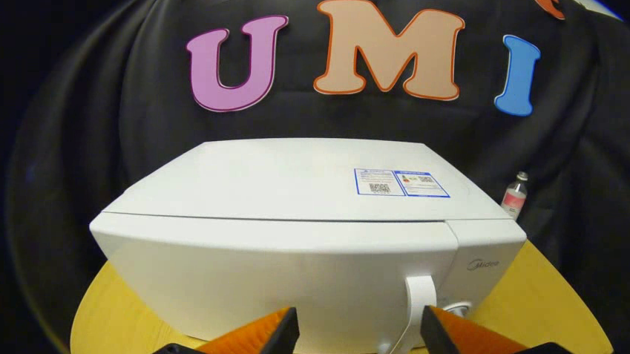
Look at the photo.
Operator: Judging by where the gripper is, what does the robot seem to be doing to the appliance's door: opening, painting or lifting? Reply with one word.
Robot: Opening
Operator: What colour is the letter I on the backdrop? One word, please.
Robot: Blue
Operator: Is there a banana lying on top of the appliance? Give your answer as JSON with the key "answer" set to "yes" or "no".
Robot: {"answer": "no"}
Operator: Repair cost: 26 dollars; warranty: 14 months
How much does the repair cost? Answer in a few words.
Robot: 26 dollars
Operator: What is the depth value of the white microwave oven at column 301, row 237? Give it in mm. Reply in plain English.
Robot: That's 137 mm.
